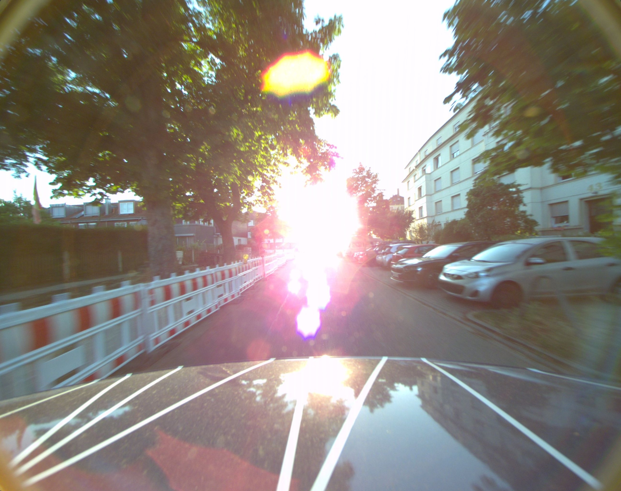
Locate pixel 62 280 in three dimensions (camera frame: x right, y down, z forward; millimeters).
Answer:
(-9612, 1263, 8427)

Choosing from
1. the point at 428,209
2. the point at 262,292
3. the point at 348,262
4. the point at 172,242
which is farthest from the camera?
the point at 428,209

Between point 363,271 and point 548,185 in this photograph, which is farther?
point 548,185

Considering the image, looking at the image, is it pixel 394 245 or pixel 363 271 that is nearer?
pixel 363 271

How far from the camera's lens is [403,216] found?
3019cm

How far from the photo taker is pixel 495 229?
596 inches

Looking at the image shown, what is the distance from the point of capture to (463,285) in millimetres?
5081

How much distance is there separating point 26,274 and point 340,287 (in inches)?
428

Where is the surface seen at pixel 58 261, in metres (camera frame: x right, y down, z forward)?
(-9.66, 0.51, 8.33)

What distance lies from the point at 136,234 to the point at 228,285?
367 inches

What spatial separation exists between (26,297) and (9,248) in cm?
231

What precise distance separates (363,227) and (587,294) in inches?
598

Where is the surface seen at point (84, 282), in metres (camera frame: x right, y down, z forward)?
(-9.37, 1.43, 8.99)

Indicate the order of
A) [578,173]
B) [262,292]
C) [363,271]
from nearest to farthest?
[578,173] → [262,292] → [363,271]

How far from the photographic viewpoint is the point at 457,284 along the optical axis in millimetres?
5185

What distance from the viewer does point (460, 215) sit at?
24.5m

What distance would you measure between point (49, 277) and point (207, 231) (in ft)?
60.6

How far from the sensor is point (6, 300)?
578 cm

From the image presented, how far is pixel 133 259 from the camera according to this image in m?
11.8

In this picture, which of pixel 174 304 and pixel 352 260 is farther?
pixel 352 260

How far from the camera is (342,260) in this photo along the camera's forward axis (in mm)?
23819

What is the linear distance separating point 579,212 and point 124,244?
87.2 feet

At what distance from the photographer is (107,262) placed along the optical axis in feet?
33.9
